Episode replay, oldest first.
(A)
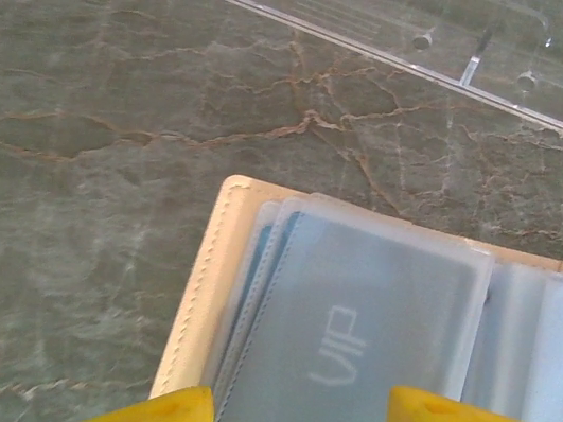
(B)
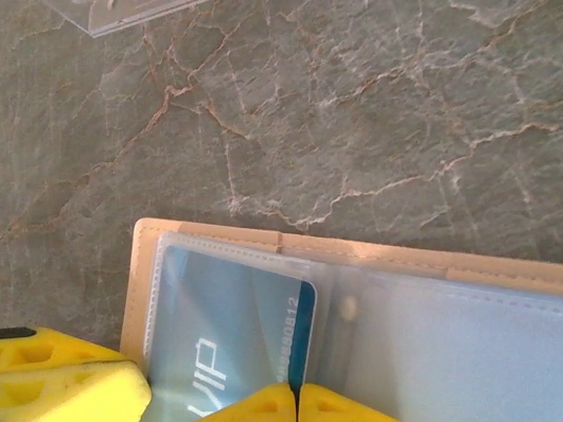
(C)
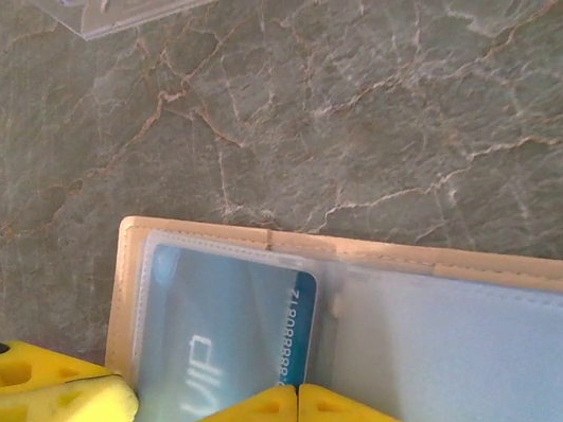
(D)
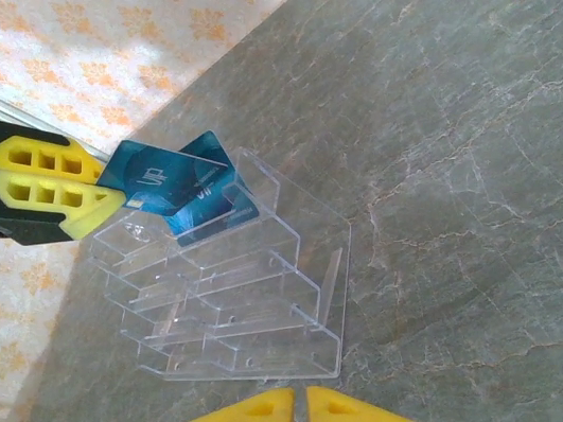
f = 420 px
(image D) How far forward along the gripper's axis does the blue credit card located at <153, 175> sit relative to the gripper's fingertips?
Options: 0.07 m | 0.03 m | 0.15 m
0.15 m
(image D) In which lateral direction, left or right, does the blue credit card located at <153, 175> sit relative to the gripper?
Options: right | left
left
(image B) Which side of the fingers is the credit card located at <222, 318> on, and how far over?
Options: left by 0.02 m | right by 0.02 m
left by 0.02 m
